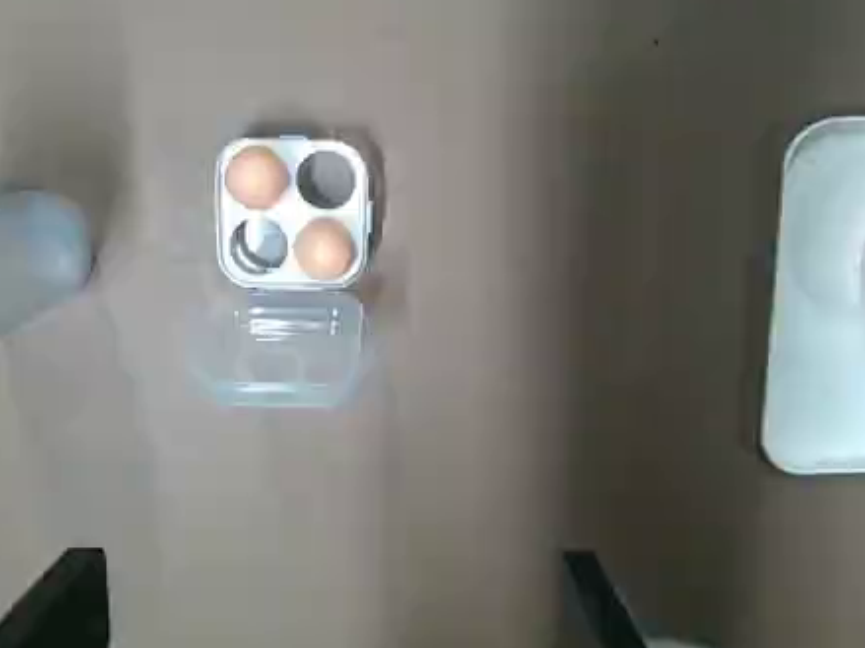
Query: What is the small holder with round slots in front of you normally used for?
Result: It is normally used to store and protect eggs.
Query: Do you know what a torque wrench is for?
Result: It is used to tighten bolts or nuts to a specific torque.
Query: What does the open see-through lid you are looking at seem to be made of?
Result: Clear plastic
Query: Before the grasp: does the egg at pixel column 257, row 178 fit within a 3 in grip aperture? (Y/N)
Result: Y
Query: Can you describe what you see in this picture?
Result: An open four-slot holder with two brown eggs sits on a brownish-grey surface, with a pale tray partly in view on the right, a bluish-grey object on the left and dark gripper tips at the bottom.
